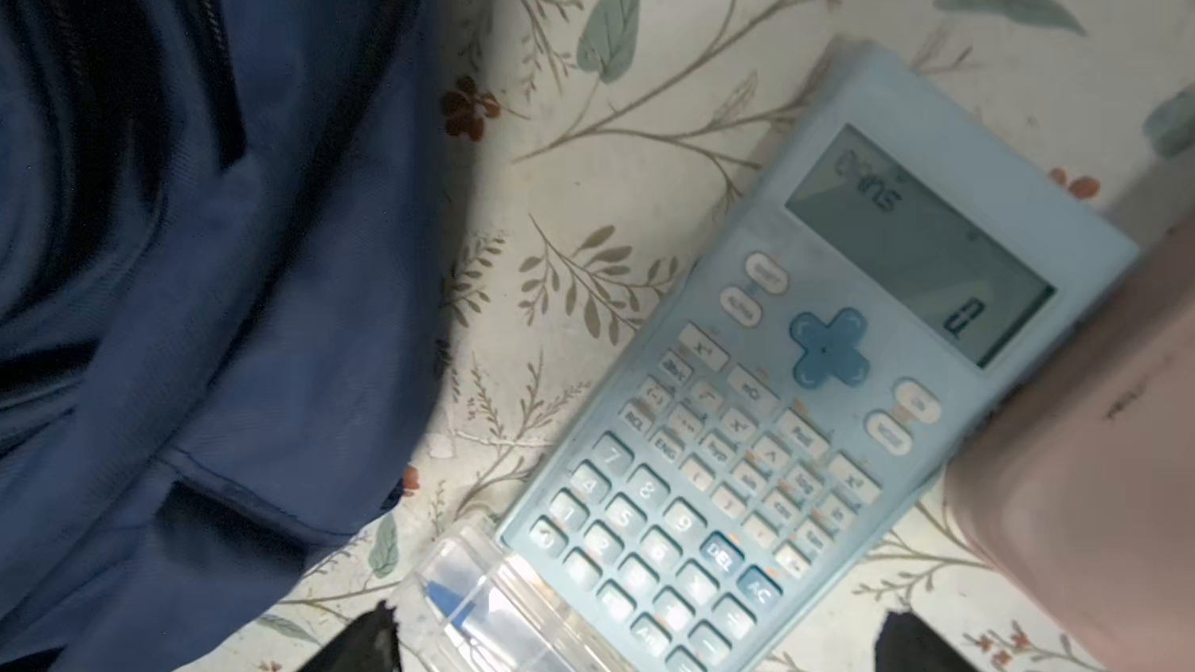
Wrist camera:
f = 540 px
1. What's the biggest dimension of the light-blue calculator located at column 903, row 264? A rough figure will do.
Probably 0.16m.
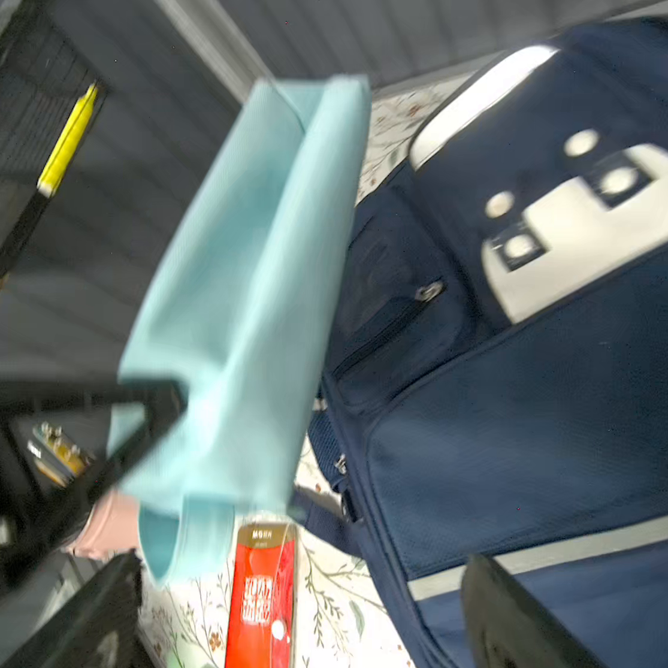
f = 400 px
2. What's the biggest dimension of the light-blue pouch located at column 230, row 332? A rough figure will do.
Probably 0.24m.
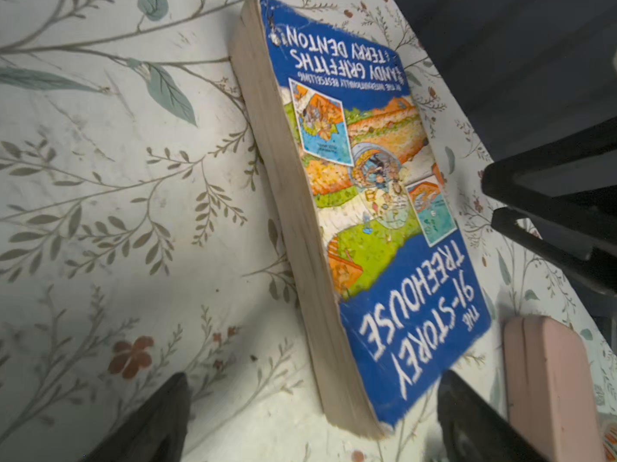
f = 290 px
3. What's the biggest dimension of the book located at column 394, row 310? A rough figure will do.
Probably 0.20m.
